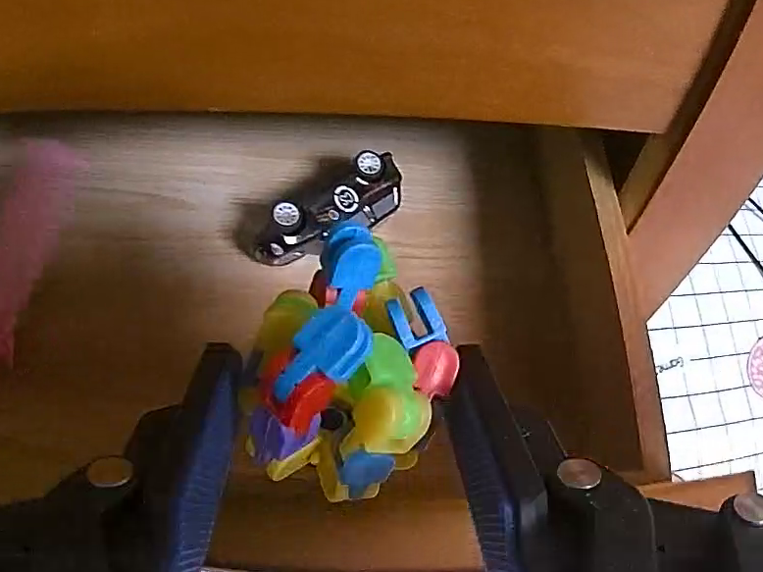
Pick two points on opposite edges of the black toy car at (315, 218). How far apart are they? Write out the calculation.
Physical size ≈ 7.2 cm
Edge pixels: (252, 256), (399, 170)
Size in the image = √((399 − 252)² + (256 − 170)²) = 170 px
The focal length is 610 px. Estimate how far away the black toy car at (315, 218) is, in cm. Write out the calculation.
Depth = focal length × physical size ÷ size in the image = 610 × 7.2 ÷ 170 = 25.8 cm
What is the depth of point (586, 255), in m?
0.216
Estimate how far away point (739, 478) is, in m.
0.114
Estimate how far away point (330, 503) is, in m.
0.116
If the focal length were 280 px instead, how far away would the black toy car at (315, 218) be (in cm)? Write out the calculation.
Depth = focal length × physical size ÷ size in the image = 280 × 7.2 ÷ 170 = 11.9 cm
